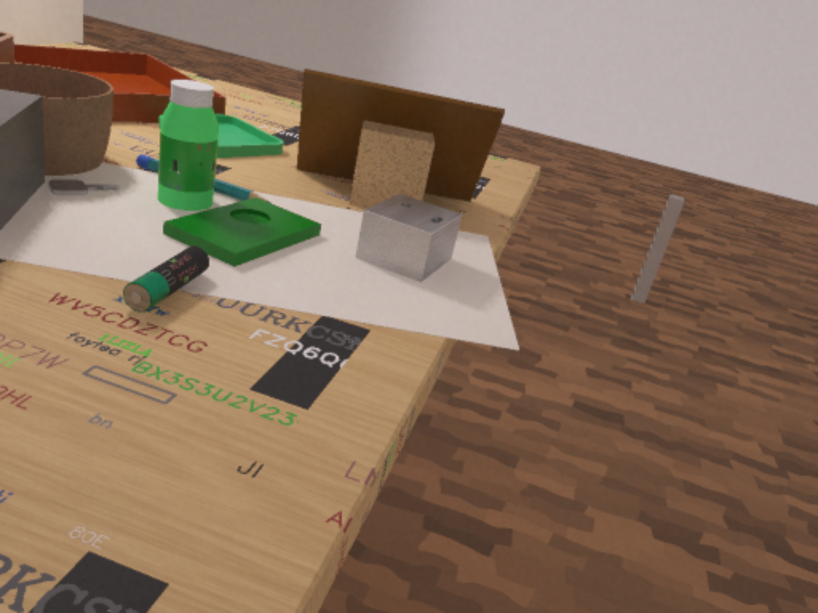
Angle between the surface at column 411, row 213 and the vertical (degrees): 89
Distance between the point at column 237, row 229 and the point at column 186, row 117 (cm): 9.2
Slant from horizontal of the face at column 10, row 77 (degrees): 89
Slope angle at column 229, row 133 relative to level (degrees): 1
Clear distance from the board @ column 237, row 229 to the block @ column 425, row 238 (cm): 4.1
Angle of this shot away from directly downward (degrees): 64
